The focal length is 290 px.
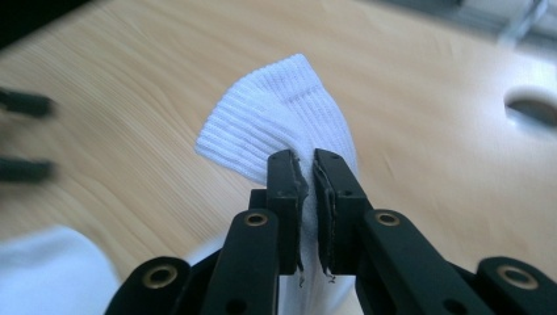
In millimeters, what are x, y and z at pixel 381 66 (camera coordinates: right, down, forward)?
(120, -105, 329)

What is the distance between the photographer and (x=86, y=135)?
0.302 m

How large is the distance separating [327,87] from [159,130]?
0.186 m

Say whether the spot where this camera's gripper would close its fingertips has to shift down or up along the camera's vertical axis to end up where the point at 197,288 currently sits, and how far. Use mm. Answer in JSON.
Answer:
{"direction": "down", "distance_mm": 21}

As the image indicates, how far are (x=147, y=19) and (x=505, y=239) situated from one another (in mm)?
495

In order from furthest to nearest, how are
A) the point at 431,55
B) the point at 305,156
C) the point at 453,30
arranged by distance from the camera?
the point at 453,30, the point at 431,55, the point at 305,156

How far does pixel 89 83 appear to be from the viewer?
1.141 ft

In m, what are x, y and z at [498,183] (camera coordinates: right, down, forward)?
(0.188, 0.022, 0.241)

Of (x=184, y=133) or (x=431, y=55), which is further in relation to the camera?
(x=431, y=55)

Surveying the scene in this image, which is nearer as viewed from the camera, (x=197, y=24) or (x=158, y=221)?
(x=158, y=221)

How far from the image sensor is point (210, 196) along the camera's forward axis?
25.2 centimetres

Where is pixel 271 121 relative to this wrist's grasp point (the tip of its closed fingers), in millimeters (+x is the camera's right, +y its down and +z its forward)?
(-11, -21, 0)

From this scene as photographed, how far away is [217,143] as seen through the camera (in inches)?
4.59

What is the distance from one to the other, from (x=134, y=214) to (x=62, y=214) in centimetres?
6.8

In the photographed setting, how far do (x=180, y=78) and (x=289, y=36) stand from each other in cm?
14.9

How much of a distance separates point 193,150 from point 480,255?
0.256 m

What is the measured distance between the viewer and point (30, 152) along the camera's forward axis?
0.966 ft

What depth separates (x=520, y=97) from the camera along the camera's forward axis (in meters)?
0.289

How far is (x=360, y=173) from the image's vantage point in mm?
255

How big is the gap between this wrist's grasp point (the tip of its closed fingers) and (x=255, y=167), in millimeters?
18

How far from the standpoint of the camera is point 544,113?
27.7 cm

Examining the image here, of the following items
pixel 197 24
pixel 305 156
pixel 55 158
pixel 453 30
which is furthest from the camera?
pixel 197 24

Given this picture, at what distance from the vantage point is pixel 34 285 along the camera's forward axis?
0.725 ft

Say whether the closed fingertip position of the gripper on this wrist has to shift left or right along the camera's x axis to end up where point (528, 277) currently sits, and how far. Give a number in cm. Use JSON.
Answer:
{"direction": "right", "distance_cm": 3.9}

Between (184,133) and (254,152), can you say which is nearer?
(254,152)

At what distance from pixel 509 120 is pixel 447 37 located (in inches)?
5.27

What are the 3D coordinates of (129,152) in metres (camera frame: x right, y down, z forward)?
(-0.149, -0.004, 0.285)
